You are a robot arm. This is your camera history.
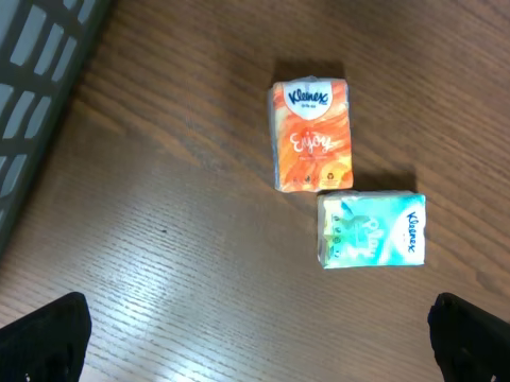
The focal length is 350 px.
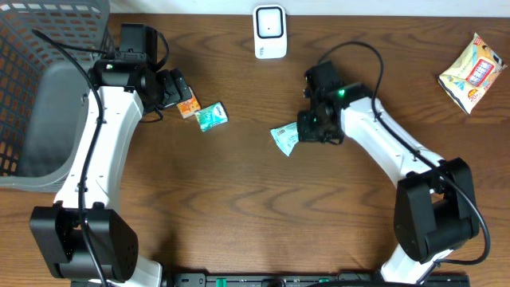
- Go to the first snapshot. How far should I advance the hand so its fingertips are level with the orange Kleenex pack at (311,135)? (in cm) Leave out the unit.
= 15.4
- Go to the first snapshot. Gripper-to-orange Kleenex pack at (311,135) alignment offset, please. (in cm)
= right 3.7 / up 0.5
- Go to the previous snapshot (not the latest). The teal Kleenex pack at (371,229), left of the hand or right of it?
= right
